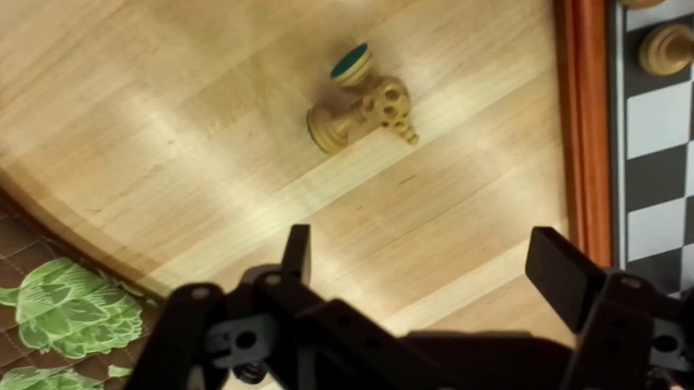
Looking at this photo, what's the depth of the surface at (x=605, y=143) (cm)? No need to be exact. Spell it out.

twenty-five centimetres

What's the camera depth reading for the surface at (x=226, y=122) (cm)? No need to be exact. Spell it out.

twenty-five centimetres

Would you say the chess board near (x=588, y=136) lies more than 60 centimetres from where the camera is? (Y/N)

N

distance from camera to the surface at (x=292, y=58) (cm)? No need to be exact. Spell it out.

twenty-four centimetres

